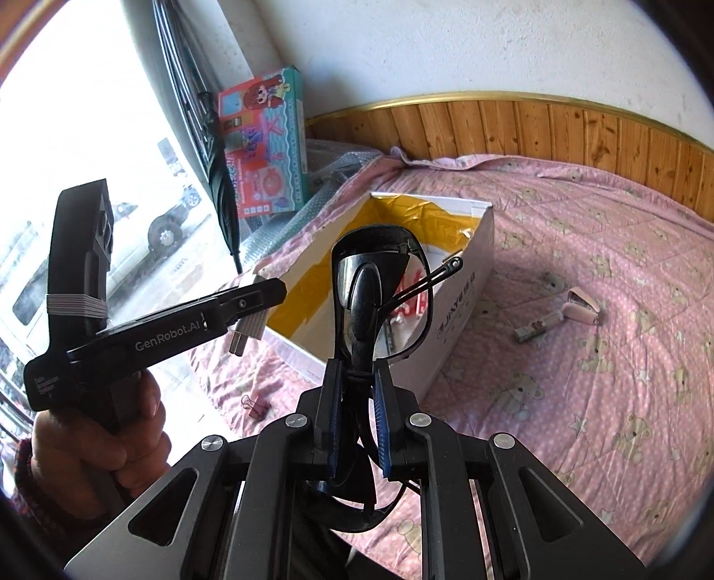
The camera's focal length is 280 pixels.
Query: how far away is pixel x=238, y=126 from the camera in this shot
No need to be exact.
Result: 0.72 meters
Query: More than 0.074 meters between the camera and pixel x=368, y=263? True or false?
Result: True
Query: How big is the depth gap between pixel x=172, y=394 and pixel x=462, y=233? No need to be exact.
Result: 1.13 meters
Query: How long would a straight line from pixel x=238, y=126 to pixel x=368, y=263 be? No need to be exact.
Result: 0.89 meters
Query: Estimate how far from the lens pixel x=124, y=281 is. No need to be exact.
Result: 3.11 meters
Query: Which object lies further away from the lens, pixel x=259, y=380 or pixel x=258, y=154?
Result: Pixel x=258, y=154
Query: I need the actual distance from pixel x=462, y=233 to pixel x=259, y=380, not the on-screen one. No need to be exact.
Result: 0.40 meters
